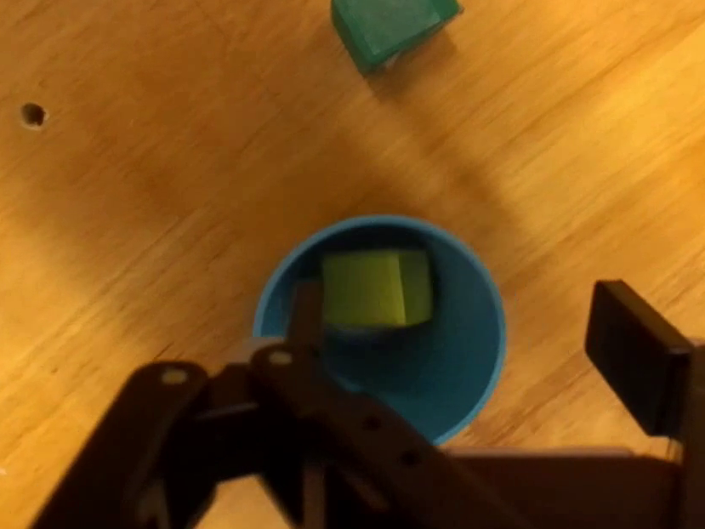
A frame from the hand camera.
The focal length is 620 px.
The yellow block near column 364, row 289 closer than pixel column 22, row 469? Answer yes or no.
yes

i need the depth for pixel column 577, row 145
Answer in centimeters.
about 25.6 centimeters

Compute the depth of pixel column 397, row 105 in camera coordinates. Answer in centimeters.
about 25.1 centimeters

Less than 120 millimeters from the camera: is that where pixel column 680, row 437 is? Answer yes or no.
yes

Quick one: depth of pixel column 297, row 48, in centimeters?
about 24.6 centimeters

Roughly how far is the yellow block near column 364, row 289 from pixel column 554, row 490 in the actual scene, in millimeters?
about 136 millimeters

